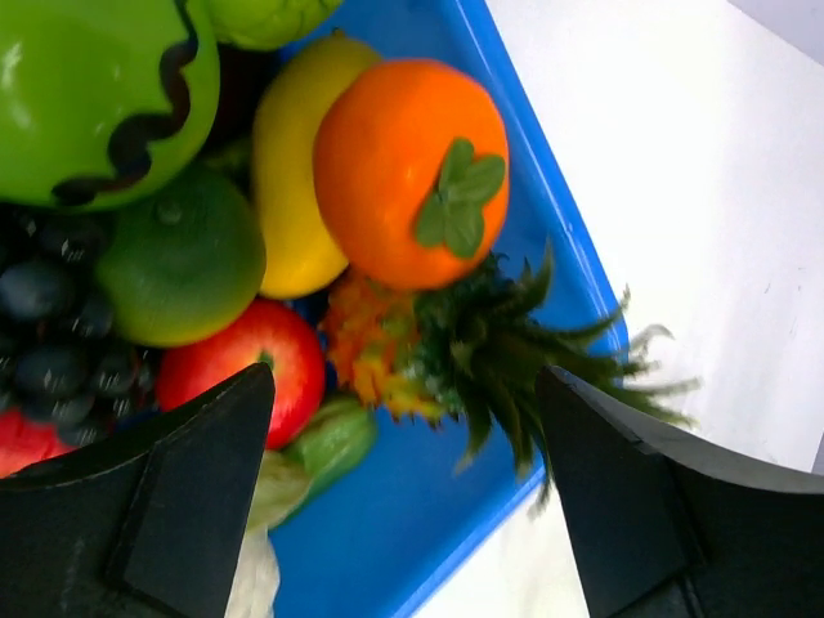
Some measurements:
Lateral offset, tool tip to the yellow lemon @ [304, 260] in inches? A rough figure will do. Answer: left 2
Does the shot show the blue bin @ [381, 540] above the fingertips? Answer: no
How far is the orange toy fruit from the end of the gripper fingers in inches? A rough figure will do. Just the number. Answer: 3
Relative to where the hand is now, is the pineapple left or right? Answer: right
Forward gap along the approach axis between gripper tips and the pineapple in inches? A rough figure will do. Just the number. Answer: 1
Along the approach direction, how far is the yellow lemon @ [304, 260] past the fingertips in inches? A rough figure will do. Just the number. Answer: 3
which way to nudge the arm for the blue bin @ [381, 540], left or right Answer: left
